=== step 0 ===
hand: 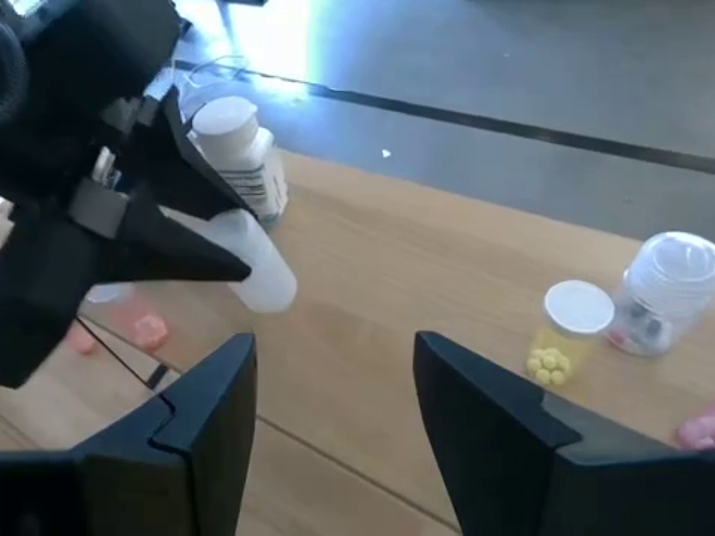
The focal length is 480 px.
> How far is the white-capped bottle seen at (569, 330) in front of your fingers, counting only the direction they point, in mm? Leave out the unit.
81
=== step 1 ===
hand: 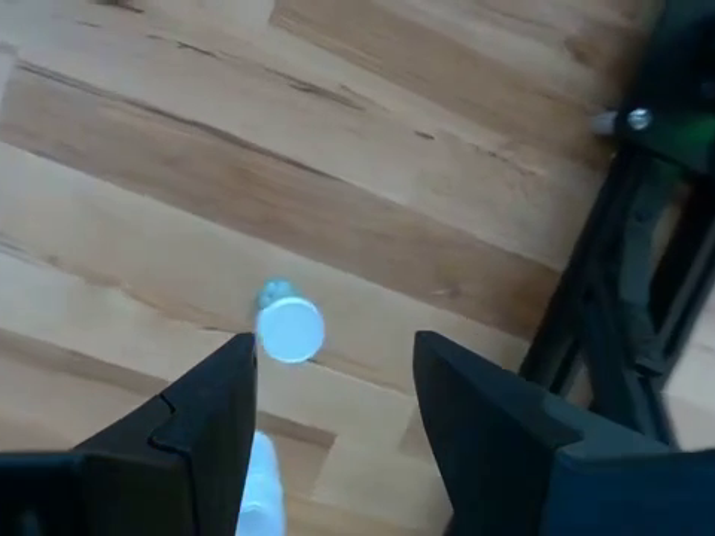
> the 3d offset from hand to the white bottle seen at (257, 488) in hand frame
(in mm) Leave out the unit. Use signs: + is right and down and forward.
(-29, 112, 70)
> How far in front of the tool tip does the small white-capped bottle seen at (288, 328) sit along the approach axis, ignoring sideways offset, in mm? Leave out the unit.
80
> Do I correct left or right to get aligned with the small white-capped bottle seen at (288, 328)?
left
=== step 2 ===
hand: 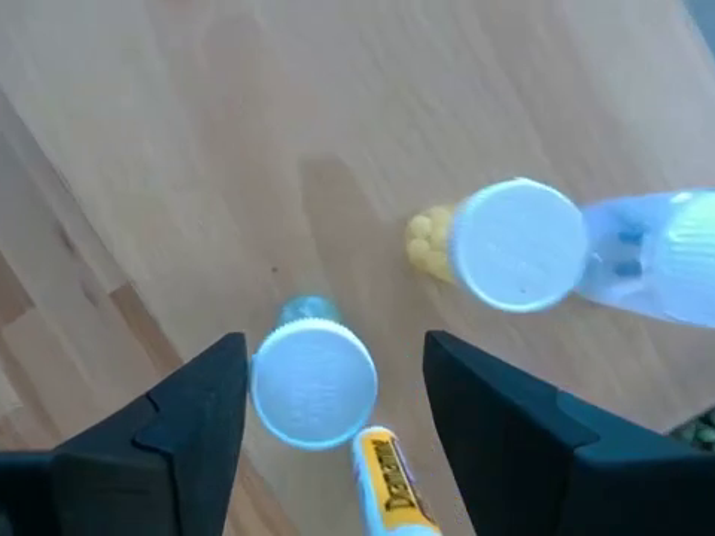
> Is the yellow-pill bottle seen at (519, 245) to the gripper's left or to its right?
right
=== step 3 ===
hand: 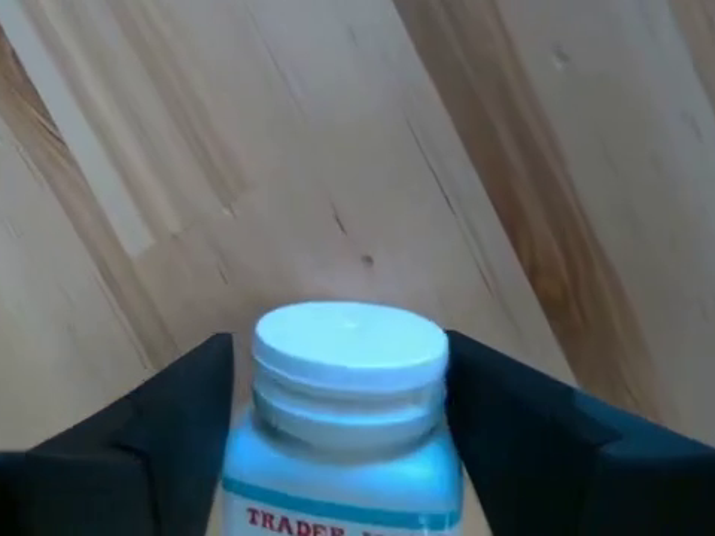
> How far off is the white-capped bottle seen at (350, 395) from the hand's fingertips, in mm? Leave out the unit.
27
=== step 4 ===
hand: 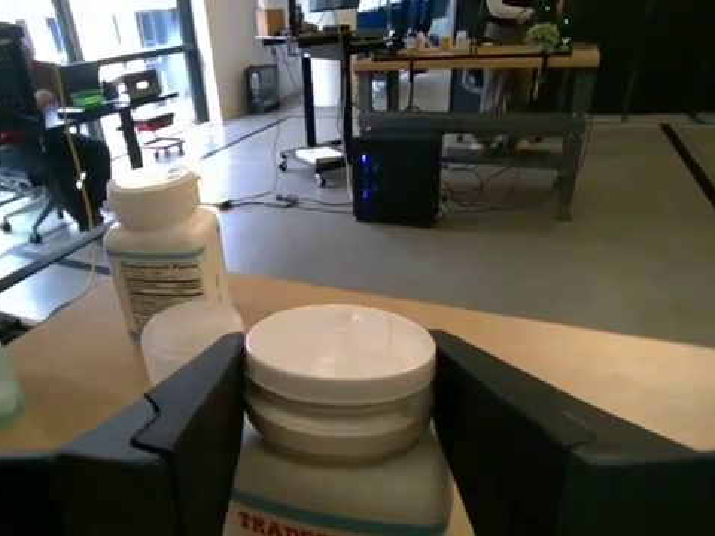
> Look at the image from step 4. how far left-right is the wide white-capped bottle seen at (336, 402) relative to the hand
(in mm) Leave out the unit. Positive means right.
-4
